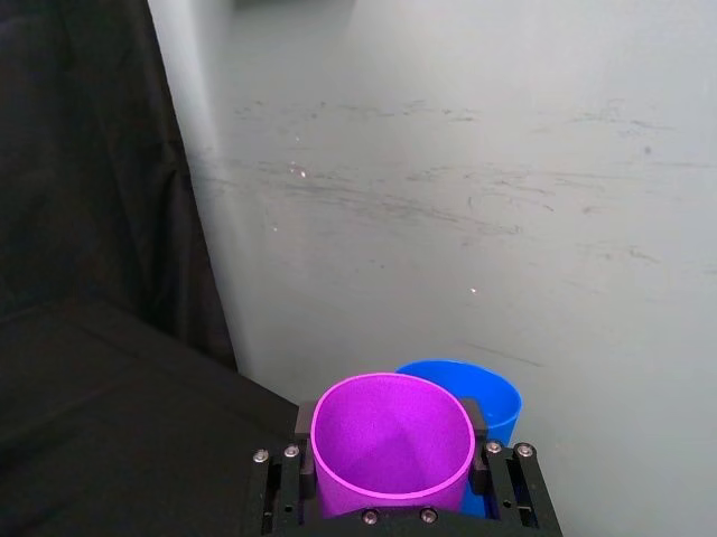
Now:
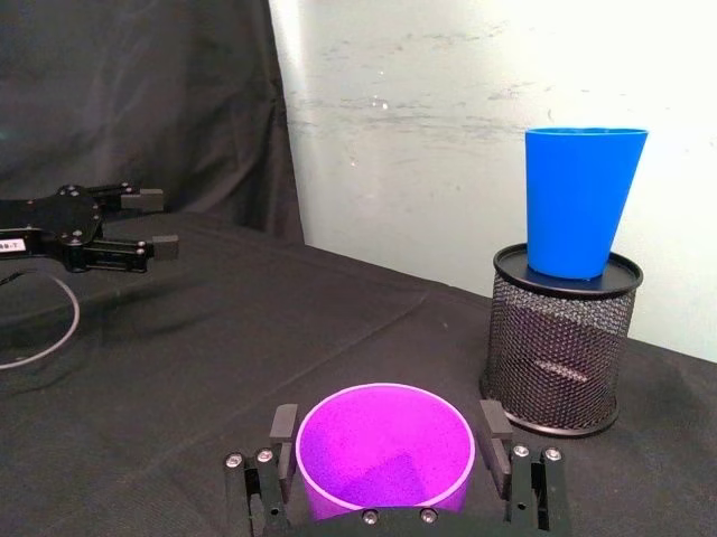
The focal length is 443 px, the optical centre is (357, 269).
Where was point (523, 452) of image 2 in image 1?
on the gripper
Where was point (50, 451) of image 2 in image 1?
out of view
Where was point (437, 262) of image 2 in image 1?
[366, 337]
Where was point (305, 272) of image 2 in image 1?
[194, 412]
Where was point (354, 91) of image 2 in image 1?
[271, 154]
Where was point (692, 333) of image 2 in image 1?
[620, 434]
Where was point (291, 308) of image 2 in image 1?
[163, 487]
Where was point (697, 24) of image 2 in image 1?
[609, 129]
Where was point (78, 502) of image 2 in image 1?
out of view
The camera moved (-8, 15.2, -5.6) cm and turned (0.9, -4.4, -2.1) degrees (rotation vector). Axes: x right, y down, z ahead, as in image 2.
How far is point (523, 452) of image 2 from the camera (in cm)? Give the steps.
Match in image 1: it moves with the camera, so can't triangulate
Depth by eye ≈ 13.6 cm
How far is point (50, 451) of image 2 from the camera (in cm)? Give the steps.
Match in image 1: out of view, so can't triangulate
Depth by eye ≈ 26.5 cm
